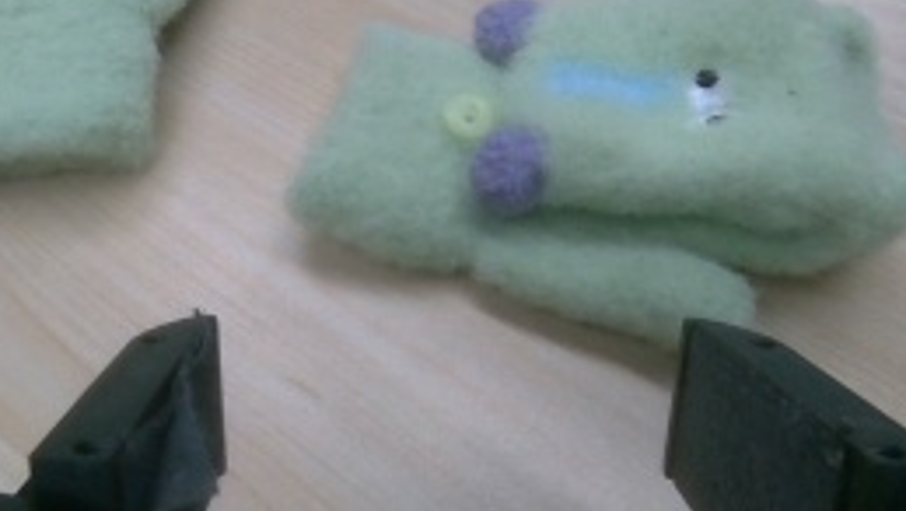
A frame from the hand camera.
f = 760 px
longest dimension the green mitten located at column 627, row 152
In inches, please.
4.2 in.

